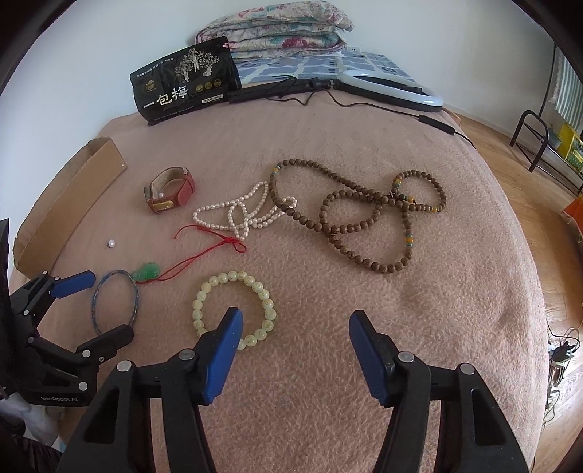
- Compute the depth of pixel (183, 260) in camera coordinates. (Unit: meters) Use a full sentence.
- The camera sees pixel (183, 260) at a depth of 0.173 meters.
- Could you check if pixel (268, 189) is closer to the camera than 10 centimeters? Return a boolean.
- false
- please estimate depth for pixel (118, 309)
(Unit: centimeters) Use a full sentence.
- The distance from the camera to pixel (118, 309) is 15.1 centimeters.
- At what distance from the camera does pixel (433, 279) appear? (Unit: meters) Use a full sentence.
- The camera is separated from pixel (433, 279) by 0.147 meters.
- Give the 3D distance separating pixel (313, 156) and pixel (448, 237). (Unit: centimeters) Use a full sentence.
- Pixel (448, 237) lies at a distance from pixel (313, 156) of about 16.3 centimeters.
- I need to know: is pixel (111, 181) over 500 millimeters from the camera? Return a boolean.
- false
